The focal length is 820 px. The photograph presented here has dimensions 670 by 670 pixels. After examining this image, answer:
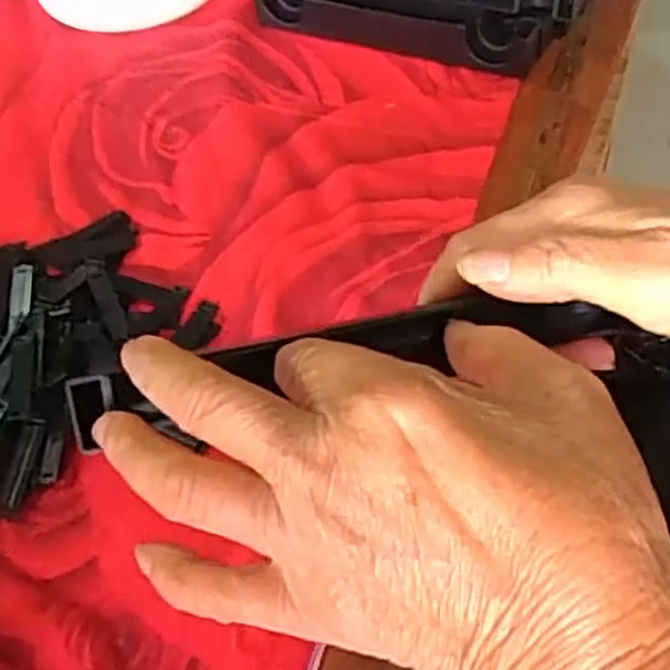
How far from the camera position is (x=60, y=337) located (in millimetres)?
404

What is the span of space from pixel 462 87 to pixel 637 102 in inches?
32.98

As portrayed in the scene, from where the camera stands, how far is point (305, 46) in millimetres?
549

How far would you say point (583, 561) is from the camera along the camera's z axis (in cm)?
18.9

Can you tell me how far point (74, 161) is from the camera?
0.502 m

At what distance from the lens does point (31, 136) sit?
520 millimetres

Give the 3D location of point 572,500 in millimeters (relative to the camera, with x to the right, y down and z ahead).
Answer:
(58, 40, 197)

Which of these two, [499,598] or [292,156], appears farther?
[292,156]

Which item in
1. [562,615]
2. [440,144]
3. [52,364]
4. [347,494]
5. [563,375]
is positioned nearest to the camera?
[562,615]

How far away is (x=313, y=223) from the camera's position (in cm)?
44.7

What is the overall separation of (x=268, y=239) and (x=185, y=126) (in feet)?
0.382

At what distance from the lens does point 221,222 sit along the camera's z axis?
459mm

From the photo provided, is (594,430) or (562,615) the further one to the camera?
(594,430)

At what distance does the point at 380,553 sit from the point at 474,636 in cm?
3.0

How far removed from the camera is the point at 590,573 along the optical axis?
18.7 cm

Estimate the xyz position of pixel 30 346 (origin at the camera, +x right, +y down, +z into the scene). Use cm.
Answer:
(-14.4, 0.5, 40.0)

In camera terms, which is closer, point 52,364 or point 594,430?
point 594,430

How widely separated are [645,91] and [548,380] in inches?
45.32

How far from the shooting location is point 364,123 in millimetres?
494

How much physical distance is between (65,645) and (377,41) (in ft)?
1.310

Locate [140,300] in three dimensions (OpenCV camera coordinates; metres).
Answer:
(-0.100, -0.018, 0.430)

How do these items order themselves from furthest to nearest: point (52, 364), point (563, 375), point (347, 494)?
point (52, 364), point (563, 375), point (347, 494)

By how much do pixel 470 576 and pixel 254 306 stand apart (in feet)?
0.802
